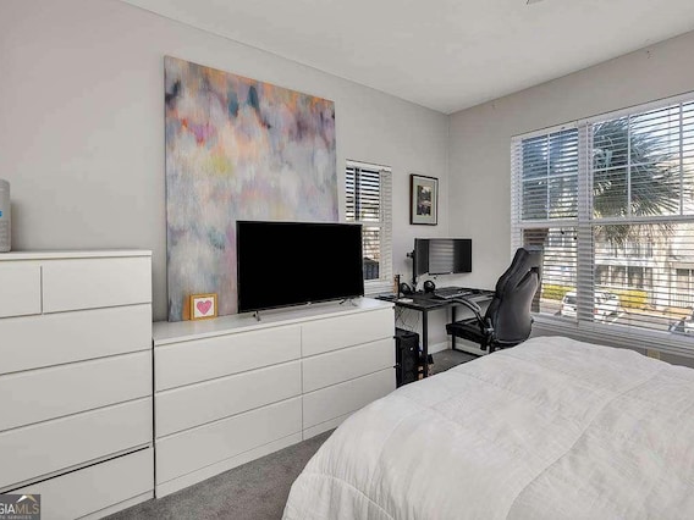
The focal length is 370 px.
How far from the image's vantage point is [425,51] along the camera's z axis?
2838 mm

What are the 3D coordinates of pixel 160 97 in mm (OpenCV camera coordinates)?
(-1187, -1041, 2379)

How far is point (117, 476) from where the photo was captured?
1.81 m

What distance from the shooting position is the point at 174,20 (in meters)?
2.42

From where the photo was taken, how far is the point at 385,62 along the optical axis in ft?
9.87

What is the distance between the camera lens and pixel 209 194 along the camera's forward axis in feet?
8.32

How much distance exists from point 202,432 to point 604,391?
6.40 ft

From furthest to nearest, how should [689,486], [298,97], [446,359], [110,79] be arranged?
[446,359] → [298,97] → [110,79] → [689,486]

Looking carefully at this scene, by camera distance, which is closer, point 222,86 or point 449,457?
point 449,457

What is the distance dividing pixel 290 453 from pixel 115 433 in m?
0.98

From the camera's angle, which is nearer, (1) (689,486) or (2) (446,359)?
(1) (689,486)

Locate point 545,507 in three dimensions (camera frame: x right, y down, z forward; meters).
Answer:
(0.44, 0.55, 0.81)

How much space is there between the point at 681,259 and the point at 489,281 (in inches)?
62.3

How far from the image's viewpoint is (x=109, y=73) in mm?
2213

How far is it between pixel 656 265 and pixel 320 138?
2.82m

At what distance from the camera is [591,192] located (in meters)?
3.13

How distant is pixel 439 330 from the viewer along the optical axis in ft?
13.5

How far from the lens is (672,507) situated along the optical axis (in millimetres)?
792

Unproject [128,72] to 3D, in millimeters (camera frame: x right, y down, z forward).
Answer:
(-1328, -1143, 2276)

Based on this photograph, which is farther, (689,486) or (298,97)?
(298,97)

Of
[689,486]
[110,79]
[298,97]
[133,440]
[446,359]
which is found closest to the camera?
[689,486]

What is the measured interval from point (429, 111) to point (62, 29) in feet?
10.4

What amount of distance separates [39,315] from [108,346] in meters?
0.30
